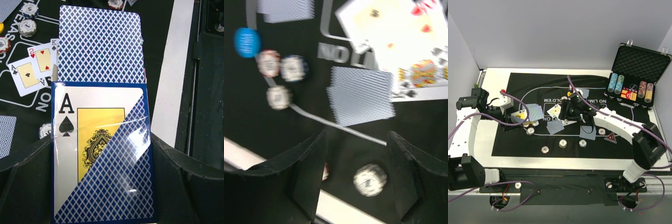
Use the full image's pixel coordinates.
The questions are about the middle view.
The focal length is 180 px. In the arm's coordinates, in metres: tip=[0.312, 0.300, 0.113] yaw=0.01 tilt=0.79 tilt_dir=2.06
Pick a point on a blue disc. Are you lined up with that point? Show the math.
Blue disc: pixel (247, 42)
Spot straight below the gripper: (390, 112)
Error right in the image ≈ -0.257 m
Error up in the image ≈ 0.104 m
Image right, in the arm's axes = (cos(yaw), sin(yaw)) = (cos(0.01), sin(0.01)) = (1.000, 0.010)
Image up, in the arm's axes = (-sin(yaw), cos(yaw)) = (-0.010, 1.000)
Move = error right * image right + error up * image up = -0.257 * (1.000, 0.010) + 0.104 * (-0.010, 1.000) = (-0.258, 0.101) m
Target = tip + move = (0.312, 0.300) + (-0.258, 0.101) = (0.054, 0.401) m
Distance to move = sqrt((-0.258)^2 + 0.101^2) = 0.277 m
Lined up (within 0.02 m)? 0.277 >= 0.02, so no
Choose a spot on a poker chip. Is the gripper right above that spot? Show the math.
Poker chip: pixel (370, 179)
Spot straight below the gripper: (390, 112)
Error right in the image ≈ -0.020 m
Error up in the image ≈ -0.092 m
Image right, in the arm's axes = (cos(yaw), sin(yaw)) = (cos(0.01), sin(0.01)) = (1.000, 0.010)
Image up, in the arm's axes = (-sin(yaw), cos(yaw)) = (-0.010, 1.000)
Move = error right * image right + error up * image up = -0.020 * (1.000, 0.010) + (-0.092) * (-0.010, 1.000) = (-0.019, -0.092) m
Target = tip + move = (0.312, 0.300) + (-0.019, -0.092) = (0.293, 0.208) m
Distance to move = sqrt((-0.019)^2 + (-0.092)^2) = 0.094 m
Lined up (within 0.02 m)? 0.094 >= 0.02, so no
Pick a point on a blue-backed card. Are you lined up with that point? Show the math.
Blue-backed card: pixel (360, 95)
Spot straight below the gripper: (390, 112)
Error right in the image ≈ -0.044 m
Error up in the image ≈ 0.019 m
Image right, in the arm's axes = (cos(yaw), sin(yaw)) = (cos(0.01), sin(0.01)) = (1.000, 0.010)
Image up, in the arm's axes = (-sin(yaw), cos(yaw)) = (-0.010, 1.000)
Move = error right * image right + error up * image up = -0.044 * (1.000, 0.010) + 0.019 * (-0.010, 1.000) = (-0.044, 0.019) m
Target = tip + move = (0.312, 0.300) + (-0.044, 0.019) = (0.268, 0.319) m
Distance to move = sqrt((-0.044)^2 + 0.019^2) = 0.048 m
Lined up (within 0.02 m)? 0.048 >= 0.02, so no
